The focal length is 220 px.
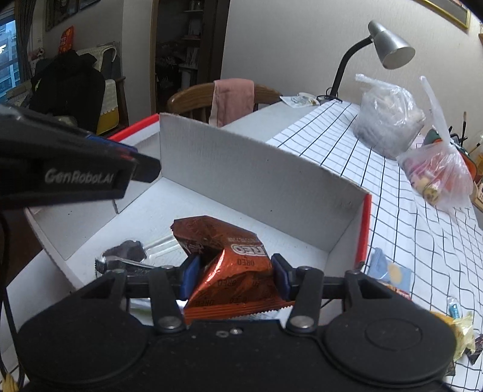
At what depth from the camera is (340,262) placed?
7.69 inches

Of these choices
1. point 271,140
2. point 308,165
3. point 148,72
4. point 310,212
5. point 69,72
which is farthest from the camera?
point 148,72

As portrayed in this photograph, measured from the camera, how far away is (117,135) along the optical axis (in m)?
0.223

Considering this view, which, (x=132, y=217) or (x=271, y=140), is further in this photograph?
(x=271, y=140)

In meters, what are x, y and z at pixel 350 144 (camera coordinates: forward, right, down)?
(0.541, 0.308, -0.165)

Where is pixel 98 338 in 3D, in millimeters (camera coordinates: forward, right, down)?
(43, -36, 35)

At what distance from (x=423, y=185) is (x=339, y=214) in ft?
1.293

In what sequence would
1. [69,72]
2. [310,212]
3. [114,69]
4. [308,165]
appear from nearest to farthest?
[308,165] → [310,212] → [69,72] → [114,69]

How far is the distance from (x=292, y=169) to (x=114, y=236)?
231 mm

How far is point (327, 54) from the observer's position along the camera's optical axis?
0.758 metres

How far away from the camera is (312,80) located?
0.863 m

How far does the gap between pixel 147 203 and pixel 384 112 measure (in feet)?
2.027

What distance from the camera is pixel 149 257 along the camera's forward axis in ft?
0.798

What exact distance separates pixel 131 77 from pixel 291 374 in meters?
2.088

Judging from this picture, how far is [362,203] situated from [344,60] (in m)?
0.728

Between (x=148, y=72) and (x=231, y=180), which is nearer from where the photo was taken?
(x=231, y=180)

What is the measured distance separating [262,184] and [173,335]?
0.227 m

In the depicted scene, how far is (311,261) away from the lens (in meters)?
0.264

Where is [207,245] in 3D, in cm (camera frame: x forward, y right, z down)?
(12.5, -1.7, 2.3)

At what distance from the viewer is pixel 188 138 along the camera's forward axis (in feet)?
0.908

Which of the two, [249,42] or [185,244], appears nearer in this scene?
[185,244]

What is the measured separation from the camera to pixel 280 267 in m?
0.112
